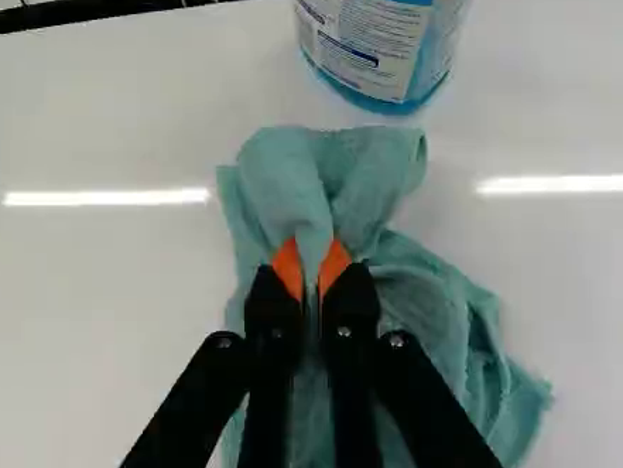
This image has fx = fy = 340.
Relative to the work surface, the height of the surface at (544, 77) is 0.00 meters.
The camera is 0.22 meters above the work surface.
